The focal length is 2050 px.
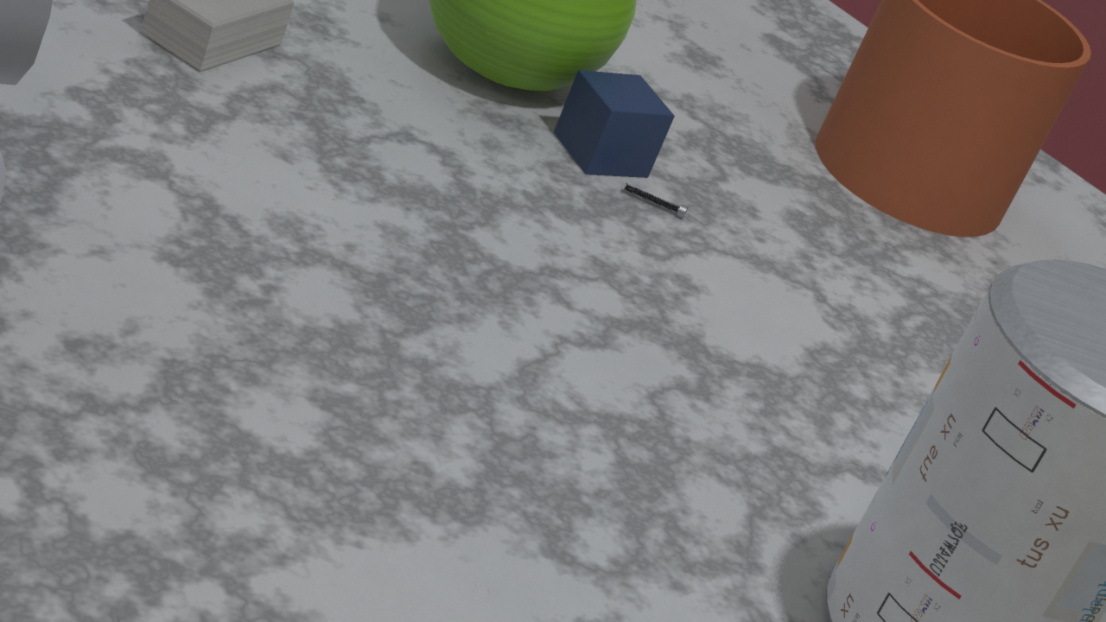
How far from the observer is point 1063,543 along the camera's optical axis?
0.498 meters

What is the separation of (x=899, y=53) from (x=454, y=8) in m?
0.168

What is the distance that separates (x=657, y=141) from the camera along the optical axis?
728 millimetres

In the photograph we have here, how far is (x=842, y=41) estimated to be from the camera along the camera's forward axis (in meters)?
0.911

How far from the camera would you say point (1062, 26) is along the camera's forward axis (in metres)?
0.796

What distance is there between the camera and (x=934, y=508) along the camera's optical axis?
0.516 meters

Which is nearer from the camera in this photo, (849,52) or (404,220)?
(404,220)

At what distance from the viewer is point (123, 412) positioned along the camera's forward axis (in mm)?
529

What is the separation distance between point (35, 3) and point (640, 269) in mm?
254

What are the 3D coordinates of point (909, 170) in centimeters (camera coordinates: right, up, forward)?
(13.4, 5.3, 77.1)

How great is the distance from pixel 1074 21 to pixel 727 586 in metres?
2.826

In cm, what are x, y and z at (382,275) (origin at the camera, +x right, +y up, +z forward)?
(-5.2, 1.1, 62.5)

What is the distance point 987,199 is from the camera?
2.561ft

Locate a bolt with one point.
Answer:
(657, 200)

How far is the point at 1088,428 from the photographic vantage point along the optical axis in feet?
1.585

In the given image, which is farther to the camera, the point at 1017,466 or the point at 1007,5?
the point at 1007,5

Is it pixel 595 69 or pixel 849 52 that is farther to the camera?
pixel 849 52

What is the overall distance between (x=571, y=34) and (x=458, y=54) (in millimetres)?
47
